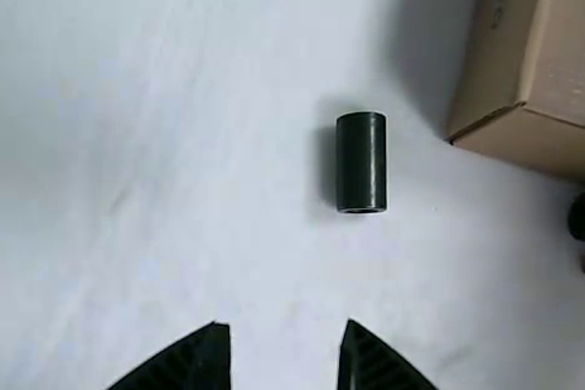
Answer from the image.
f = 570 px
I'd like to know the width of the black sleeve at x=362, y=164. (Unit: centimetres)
roughly 1.9 centimetres
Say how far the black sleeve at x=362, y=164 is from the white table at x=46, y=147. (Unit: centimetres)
It's about 12.0 centimetres.
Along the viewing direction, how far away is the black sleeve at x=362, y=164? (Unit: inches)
Somewhere near 8.3 inches.
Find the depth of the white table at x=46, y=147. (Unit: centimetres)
It's roughly 21.7 centimetres from the lens.
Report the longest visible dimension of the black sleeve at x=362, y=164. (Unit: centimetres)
Looks like 3.7 centimetres.
